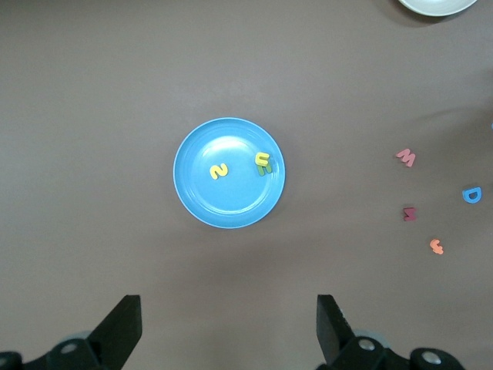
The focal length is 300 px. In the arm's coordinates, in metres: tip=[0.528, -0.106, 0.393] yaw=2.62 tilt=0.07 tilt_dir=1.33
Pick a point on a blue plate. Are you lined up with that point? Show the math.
Blue plate: pixel (199, 209)
Where the gripper would land: (239, 189)
Offset right in the image ~ -0.072 m
Offset up in the image ~ -0.033 m
Image right, in the arm's axes = (cos(yaw), sin(yaw)) = (cos(2.62), sin(2.62)) = (-0.867, 0.498)
Image up, in the arm's axes = (-sin(yaw), cos(yaw)) = (-0.498, -0.867)
Move = offset right * image right + offset up * image up = -0.072 * (-0.867, 0.498) + (-0.033) * (-0.498, -0.867) = (0.079, -0.007) m
Goal = tip + move = (0.528, -0.106) + (0.079, -0.007) = (0.607, -0.113) m
Distance to move = sqrt(0.079**2 + (-0.007)**2) = 0.079 m
Lined up (within 0.02 m)? 0.079 >= 0.02, so no
